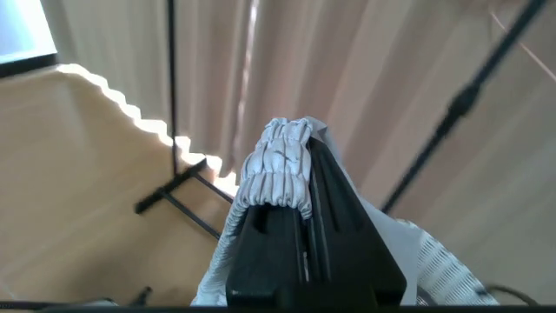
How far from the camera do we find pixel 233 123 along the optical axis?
1062 millimetres

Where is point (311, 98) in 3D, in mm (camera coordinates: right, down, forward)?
(107, -174, 839)

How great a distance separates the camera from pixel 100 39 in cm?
113.3

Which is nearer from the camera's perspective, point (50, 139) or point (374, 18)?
point (374, 18)

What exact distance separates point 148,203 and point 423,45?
1.033 metres

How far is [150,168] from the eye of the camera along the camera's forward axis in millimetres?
1200

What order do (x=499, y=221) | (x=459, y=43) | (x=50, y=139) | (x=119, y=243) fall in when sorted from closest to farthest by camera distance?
1. (x=459, y=43)
2. (x=499, y=221)
3. (x=119, y=243)
4. (x=50, y=139)

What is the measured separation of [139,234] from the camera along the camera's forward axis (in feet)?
3.288

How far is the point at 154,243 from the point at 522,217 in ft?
3.676

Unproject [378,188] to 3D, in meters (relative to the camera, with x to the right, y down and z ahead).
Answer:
(0.334, 0.099, 0.914)

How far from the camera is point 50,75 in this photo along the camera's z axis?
149.3cm

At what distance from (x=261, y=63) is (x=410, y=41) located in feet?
1.338

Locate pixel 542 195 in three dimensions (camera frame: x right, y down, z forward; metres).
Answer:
(0.660, 0.093, 0.688)

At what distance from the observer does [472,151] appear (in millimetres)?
709

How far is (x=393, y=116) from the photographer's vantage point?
2.486ft

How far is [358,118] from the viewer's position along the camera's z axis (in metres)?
0.813

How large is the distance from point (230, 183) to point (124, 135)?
55.1 centimetres

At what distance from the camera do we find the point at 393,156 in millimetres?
825

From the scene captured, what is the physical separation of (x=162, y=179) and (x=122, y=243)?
0.295 m

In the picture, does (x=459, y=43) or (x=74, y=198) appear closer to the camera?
(x=459, y=43)

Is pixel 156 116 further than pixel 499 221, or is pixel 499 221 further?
pixel 156 116

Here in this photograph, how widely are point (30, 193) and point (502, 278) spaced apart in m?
1.647

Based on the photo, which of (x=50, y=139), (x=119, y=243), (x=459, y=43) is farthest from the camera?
(x=50, y=139)
